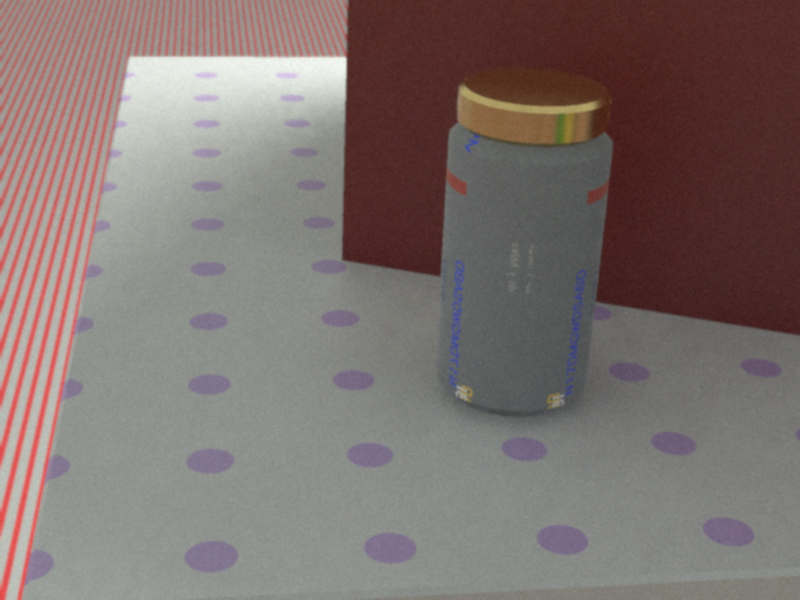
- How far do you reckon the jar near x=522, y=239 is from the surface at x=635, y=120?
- Roughly 12.9 cm in a straight line.
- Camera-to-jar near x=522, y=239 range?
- Looks like 48.1 cm.
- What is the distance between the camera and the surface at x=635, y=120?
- Around 58.1 cm.
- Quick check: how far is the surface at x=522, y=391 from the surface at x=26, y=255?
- 182.4 cm or so.
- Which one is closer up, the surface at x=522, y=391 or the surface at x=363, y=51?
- the surface at x=522, y=391
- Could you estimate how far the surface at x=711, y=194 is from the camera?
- Roughly 58.4 cm from the viewpoint.
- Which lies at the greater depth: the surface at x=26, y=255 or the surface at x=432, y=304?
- That would be the surface at x=26, y=255.
